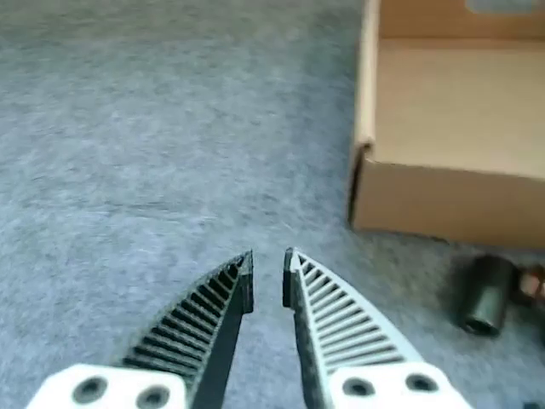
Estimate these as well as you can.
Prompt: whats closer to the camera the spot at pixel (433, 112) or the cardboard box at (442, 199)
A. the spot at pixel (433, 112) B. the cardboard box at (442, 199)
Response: B.

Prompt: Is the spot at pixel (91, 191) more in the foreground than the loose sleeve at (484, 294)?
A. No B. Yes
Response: A.

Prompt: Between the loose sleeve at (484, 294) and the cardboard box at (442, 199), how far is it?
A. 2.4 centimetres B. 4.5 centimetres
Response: B.

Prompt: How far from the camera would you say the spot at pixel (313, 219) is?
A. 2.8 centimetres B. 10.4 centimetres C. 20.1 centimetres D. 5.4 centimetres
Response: C.

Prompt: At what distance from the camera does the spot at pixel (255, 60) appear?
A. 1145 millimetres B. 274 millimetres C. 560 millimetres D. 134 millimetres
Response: B.

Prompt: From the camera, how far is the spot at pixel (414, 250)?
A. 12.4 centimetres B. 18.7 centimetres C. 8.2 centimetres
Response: B.

